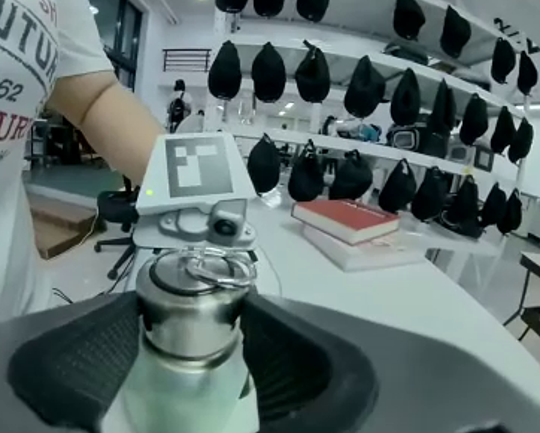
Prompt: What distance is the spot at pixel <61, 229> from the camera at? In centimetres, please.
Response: 143.9

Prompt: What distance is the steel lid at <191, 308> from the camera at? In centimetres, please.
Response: 8.0

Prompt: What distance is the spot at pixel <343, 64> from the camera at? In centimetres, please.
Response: 101.6

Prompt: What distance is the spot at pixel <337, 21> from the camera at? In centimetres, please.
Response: 120.9

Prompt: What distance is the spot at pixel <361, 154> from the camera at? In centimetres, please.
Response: 105.6

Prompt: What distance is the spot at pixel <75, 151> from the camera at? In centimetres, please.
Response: 300.3

